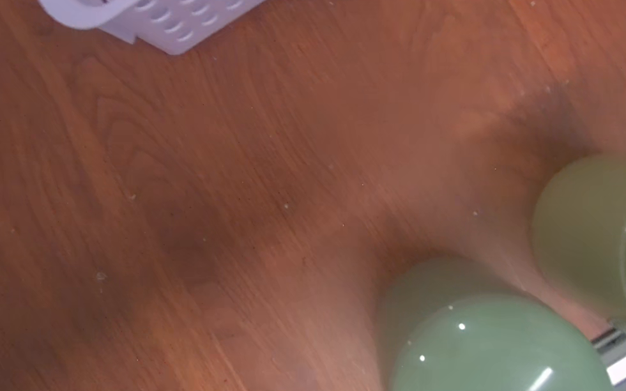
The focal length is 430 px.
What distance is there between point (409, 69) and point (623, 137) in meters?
0.12

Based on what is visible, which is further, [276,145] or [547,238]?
[276,145]

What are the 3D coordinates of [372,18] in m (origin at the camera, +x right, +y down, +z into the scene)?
(0.033, -0.091, 0.230)

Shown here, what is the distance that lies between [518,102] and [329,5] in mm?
114

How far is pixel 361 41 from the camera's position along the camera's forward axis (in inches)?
9.10

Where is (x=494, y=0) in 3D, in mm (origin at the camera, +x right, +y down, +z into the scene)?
(99, -99, 224)

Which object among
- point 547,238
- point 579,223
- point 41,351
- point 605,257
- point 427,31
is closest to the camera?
point 605,257

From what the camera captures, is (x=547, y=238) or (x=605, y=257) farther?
(x=547, y=238)

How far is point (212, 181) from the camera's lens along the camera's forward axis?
24.1 centimetres

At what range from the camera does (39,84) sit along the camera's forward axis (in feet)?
0.81

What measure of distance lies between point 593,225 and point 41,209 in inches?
10.87

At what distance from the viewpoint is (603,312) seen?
17.7 cm

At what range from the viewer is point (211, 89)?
0.24m

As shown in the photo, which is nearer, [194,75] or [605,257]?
[605,257]

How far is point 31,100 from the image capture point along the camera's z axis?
247 mm

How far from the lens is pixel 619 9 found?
22.0cm

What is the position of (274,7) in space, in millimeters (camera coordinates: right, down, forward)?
(-21, -98, 234)

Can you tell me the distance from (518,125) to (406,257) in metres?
0.09

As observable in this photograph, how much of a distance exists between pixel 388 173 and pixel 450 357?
0.11m

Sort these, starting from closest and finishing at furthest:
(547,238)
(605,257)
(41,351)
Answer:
(605,257) < (547,238) < (41,351)

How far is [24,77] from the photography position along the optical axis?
24.7cm

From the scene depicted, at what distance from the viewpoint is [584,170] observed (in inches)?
7.82

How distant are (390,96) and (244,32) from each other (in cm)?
8.7
